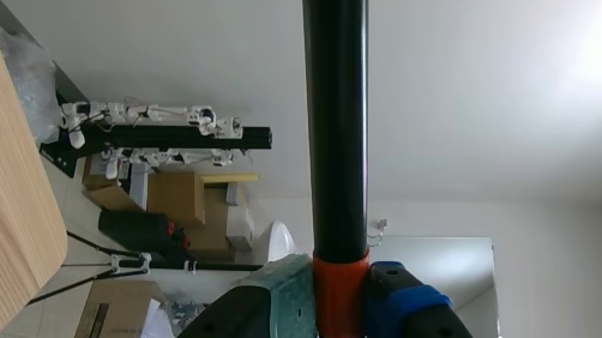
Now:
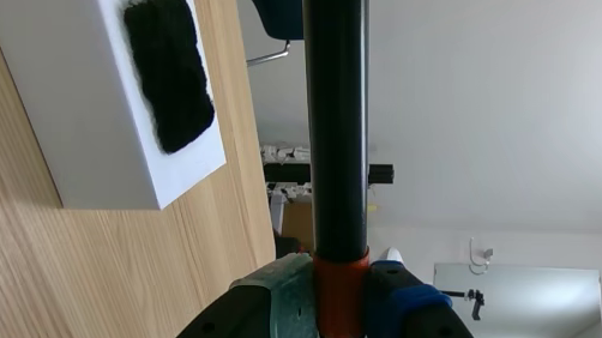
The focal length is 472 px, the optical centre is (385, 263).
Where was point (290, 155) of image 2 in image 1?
[144, 114]
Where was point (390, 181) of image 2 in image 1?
[268, 146]
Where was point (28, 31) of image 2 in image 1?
out of view
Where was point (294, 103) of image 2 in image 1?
[144, 51]
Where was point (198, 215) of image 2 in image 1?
out of view
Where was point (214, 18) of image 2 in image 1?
out of view
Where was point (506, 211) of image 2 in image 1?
[399, 179]
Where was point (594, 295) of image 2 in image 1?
[487, 262]
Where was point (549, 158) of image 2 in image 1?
[440, 122]
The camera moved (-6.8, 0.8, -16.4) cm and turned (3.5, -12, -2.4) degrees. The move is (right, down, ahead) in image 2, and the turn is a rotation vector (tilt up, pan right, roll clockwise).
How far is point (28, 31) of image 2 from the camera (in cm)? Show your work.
Match in image 1: out of view, so can't triangulate
Estimated depth ≈ 27.7 cm
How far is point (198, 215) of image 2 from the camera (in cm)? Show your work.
Match in image 1: out of view, so can't triangulate
Estimated depth ≈ 52.3 cm
